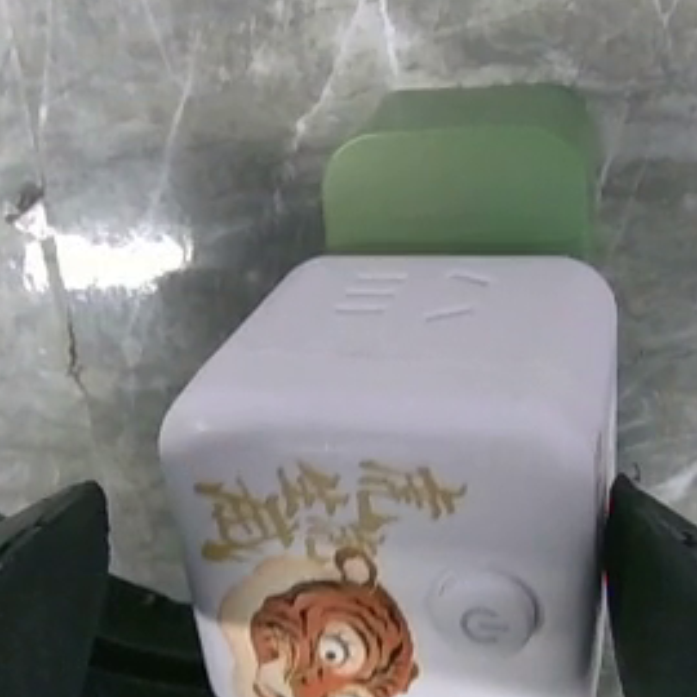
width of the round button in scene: 0.5 inches.
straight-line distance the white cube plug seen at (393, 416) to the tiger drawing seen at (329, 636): 1.3 inches.
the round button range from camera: 5.2 inches.
